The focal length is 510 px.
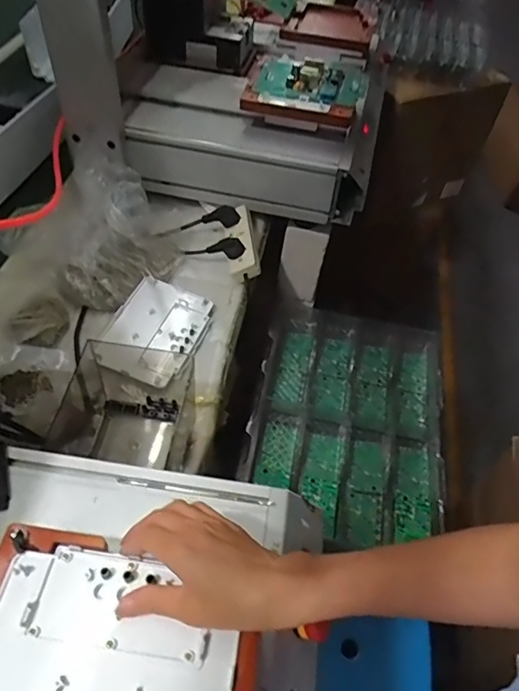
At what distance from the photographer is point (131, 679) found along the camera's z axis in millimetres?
368

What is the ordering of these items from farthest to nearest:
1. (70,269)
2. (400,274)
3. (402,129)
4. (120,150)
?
(400,274), (402,129), (120,150), (70,269)

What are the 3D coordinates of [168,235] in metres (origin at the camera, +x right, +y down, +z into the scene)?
(-0.163, -0.197, 0.919)

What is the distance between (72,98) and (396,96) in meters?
0.80

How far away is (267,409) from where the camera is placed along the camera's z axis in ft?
3.11

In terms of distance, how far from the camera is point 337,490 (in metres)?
0.87

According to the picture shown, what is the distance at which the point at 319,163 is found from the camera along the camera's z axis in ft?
2.90

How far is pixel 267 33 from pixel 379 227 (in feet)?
2.93

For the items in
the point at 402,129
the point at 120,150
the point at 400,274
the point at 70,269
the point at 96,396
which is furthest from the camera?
the point at 400,274

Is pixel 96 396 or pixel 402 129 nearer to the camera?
pixel 96 396

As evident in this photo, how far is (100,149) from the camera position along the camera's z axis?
35.66 inches

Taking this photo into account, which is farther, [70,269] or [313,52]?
[313,52]

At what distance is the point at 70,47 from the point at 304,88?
0.38 metres

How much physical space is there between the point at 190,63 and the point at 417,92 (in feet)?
1.94

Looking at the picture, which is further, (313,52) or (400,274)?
(400,274)

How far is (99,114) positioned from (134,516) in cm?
67.8

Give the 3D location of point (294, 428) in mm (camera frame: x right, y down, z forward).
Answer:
(66, 156, 960)

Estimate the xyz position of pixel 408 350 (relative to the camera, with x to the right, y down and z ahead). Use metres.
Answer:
(0.318, 0.010, 1.090)

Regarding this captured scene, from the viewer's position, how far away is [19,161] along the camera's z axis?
36.81 inches

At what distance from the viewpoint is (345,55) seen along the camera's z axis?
104.7 cm

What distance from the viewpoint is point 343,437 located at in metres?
0.95

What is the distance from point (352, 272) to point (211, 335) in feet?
4.34

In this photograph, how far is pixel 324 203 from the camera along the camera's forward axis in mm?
926
